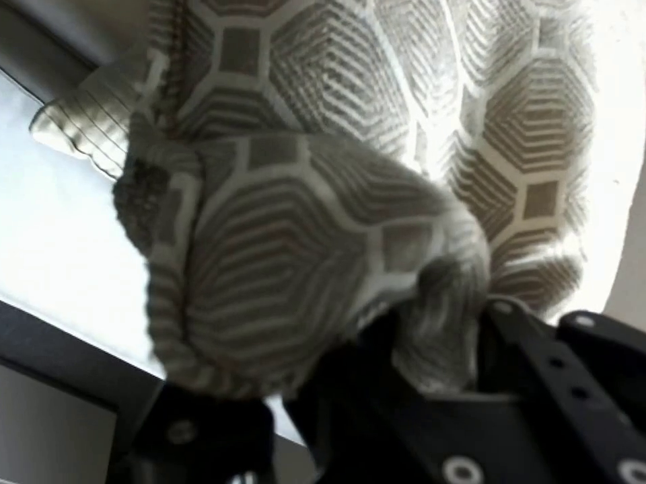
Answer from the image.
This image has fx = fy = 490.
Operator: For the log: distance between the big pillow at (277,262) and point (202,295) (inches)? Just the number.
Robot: 0.6
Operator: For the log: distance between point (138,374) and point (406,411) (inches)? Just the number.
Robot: 61.7
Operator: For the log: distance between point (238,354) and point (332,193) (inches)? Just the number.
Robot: 1.4
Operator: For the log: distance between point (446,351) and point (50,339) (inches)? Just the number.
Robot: 57.3
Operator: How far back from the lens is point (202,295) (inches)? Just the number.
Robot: 3.5
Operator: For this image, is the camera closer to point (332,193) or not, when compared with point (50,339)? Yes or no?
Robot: yes
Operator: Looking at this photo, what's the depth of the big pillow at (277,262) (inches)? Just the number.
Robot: 3.6
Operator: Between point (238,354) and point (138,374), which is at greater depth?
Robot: point (138,374)
